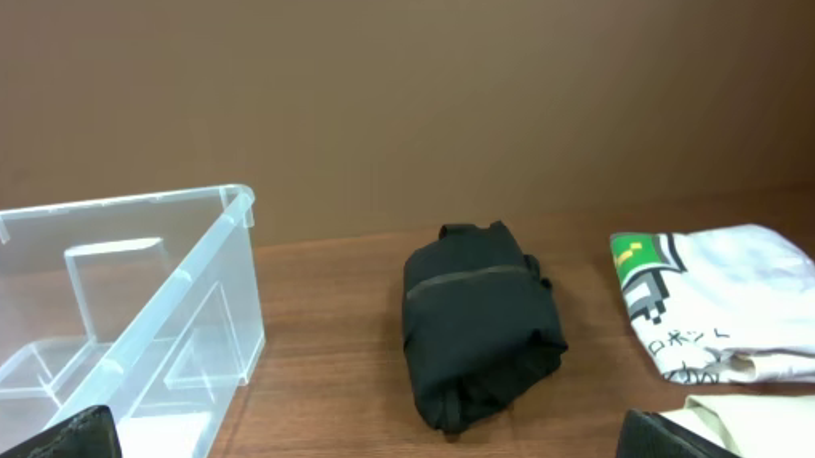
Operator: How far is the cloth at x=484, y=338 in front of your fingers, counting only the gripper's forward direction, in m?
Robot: About 0.196 m.
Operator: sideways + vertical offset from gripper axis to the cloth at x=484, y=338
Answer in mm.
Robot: Right: 62 mm; down: 116 mm.
